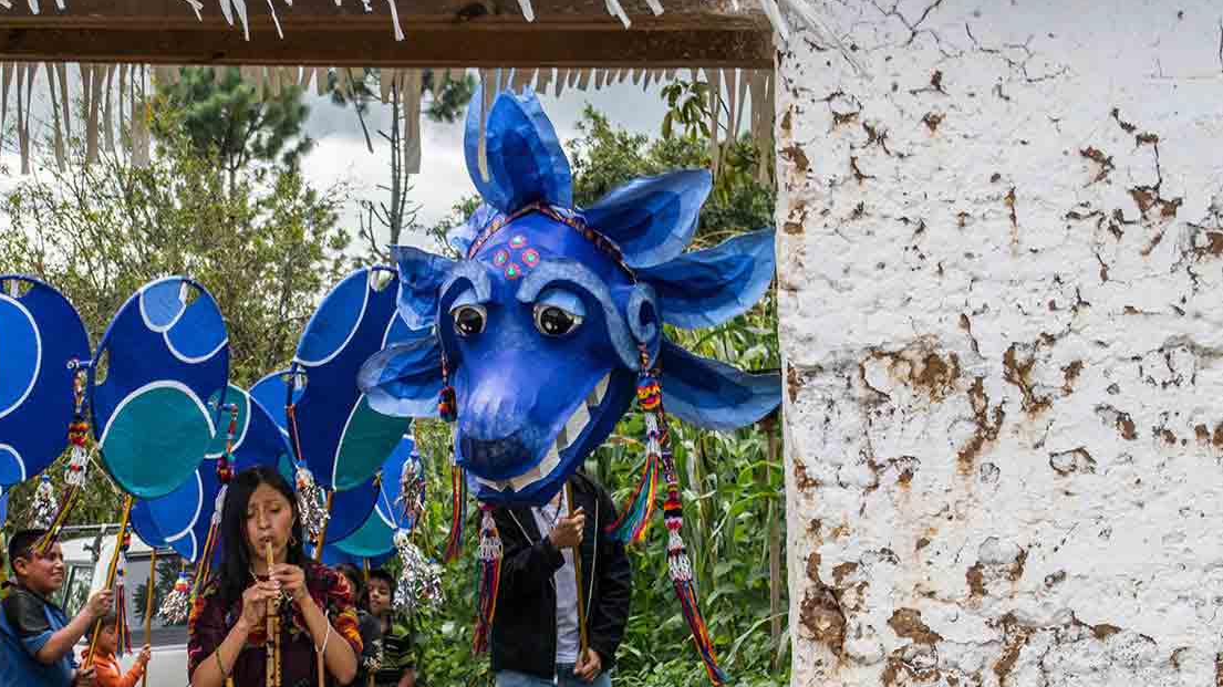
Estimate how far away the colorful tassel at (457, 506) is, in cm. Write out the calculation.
Edges: (460, 467), (454, 559)
Real size ≈ 28.9 cm
Size in pixels = √((460 - 454)² + (559 - 467)²) = 92 px
Focal length ≈ 2000 px
Depth = focal length · real size / size in pixels = 2000 · 28.9 / 92 = 628.3 cm
